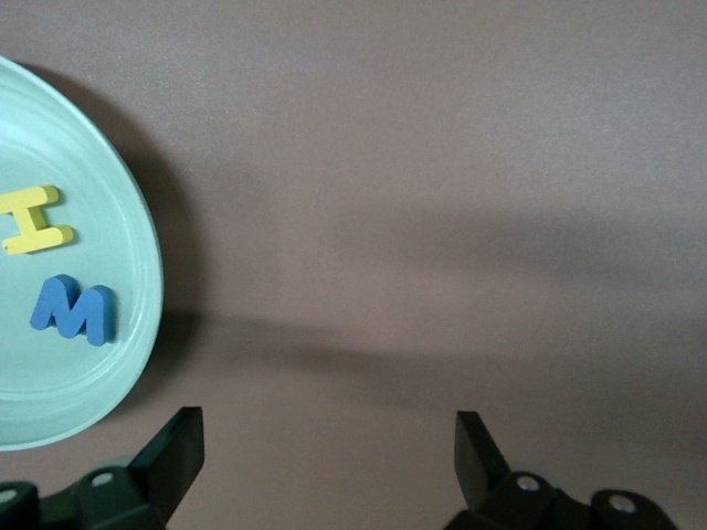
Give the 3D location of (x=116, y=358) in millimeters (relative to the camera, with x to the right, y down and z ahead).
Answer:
(-129, 48, 228)

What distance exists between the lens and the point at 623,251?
0.730 ft

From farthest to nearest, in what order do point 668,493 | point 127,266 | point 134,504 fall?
point 668,493, point 127,266, point 134,504

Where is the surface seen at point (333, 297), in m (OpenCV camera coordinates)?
(-0.013, 0.015, 0.229)

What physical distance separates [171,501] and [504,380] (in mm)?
180

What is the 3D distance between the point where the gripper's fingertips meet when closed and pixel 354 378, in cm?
7.7

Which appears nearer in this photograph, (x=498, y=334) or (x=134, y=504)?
(x=134, y=504)

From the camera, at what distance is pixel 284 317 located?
0.761 ft

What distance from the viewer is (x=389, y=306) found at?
230mm

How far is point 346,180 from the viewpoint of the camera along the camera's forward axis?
214 millimetres

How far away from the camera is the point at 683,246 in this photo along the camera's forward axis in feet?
0.73

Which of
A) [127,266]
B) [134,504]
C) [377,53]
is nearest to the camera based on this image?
[134,504]

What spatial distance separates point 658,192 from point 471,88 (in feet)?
0.36

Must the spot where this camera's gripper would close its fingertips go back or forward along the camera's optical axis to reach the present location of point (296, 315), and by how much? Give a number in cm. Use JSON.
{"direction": "forward", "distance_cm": 6.7}

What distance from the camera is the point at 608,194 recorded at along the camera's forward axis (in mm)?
215

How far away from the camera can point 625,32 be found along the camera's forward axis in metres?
0.20

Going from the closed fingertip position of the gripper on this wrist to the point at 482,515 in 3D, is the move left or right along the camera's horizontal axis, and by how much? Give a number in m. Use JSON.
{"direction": "right", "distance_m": 0.036}

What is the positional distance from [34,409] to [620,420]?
1.088 feet

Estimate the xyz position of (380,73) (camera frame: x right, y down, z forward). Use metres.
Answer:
(0.011, -0.093, 0.202)

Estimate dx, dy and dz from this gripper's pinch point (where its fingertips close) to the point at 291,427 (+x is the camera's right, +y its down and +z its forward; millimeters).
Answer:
(-28, 30, 85)

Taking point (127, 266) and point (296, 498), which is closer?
point (127, 266)

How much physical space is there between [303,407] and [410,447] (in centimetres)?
6.8

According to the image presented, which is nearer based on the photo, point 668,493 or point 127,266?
point 127,266

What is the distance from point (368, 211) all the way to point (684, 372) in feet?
0.66

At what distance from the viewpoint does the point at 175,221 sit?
21.9 centimetres

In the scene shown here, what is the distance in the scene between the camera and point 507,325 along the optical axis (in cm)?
23.3

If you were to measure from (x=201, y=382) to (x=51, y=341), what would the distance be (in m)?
0.08
